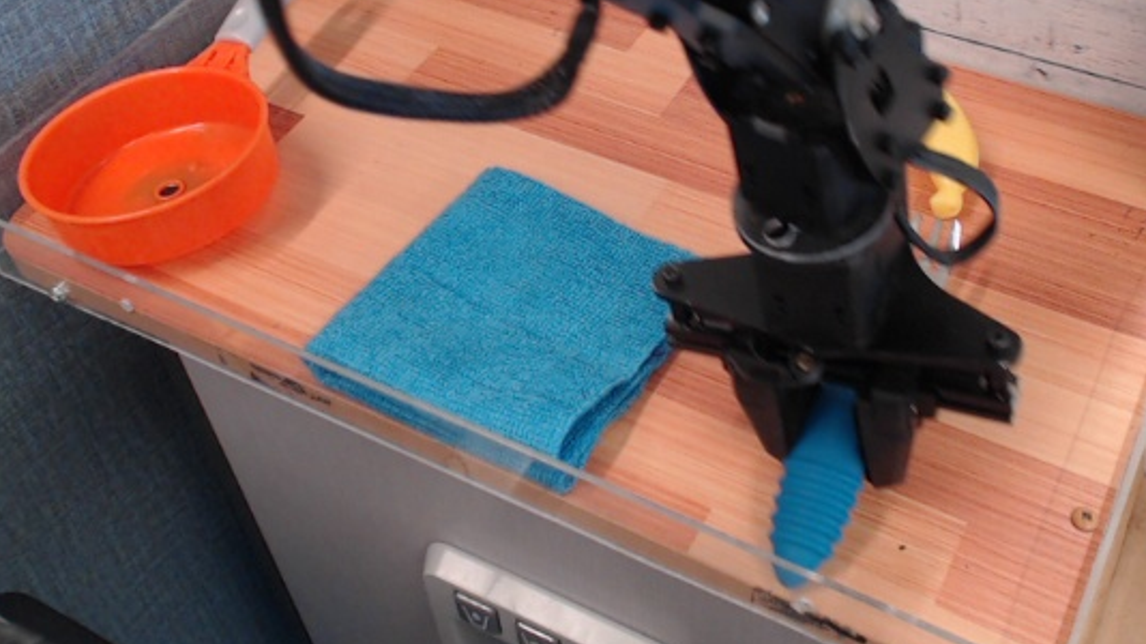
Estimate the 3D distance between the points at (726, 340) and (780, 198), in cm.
7.8
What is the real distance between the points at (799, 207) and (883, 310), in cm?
5.6
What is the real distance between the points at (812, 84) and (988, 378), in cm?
10.1
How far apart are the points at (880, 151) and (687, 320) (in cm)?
10.9
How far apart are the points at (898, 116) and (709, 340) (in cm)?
11.1
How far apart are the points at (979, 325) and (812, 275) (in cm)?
4.9
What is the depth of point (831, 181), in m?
0.297
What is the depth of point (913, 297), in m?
0.351
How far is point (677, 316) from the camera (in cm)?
38.2
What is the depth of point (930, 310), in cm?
34.7
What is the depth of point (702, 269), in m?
0.371
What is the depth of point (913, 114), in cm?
30.2
